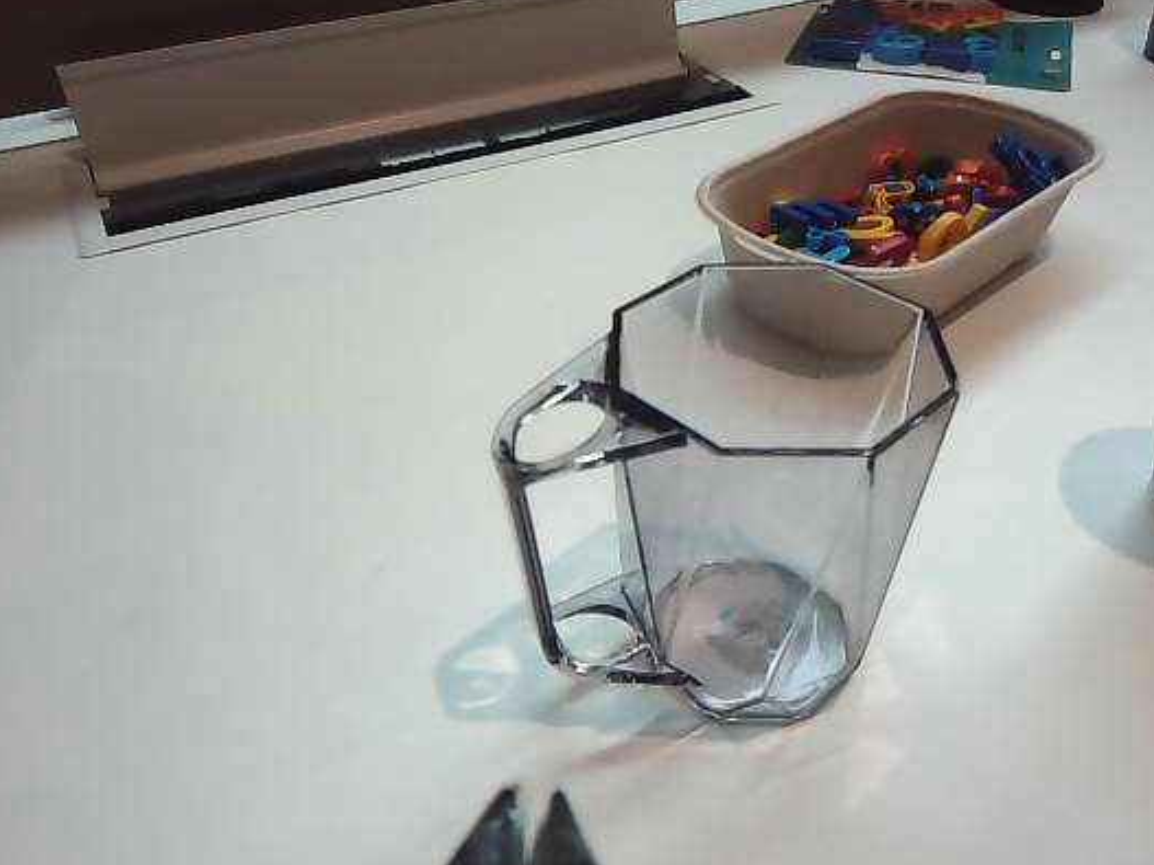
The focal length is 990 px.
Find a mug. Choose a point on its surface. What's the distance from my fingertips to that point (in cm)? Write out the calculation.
Where the fingertips would meet: pixel (527, 832), depth: about 9.5 cm
Mug: pixel (769, 404), depth: about 27.0 cm
Ahead = object depth - fingertip depth = 27.0 - 9.5 = 17.5 cm
Right of the fingertips: about 4.9 cm
Down from the fingertips: about -4.6 cm
Distance = sqrt(ahead^2 + right^2 + down^2) = sqrt(17.5^2 + 4.9^2 + (-4.6)^2) = 18.7 cm
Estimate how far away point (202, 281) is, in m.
0.456
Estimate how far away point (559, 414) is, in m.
0.376
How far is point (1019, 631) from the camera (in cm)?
29.3
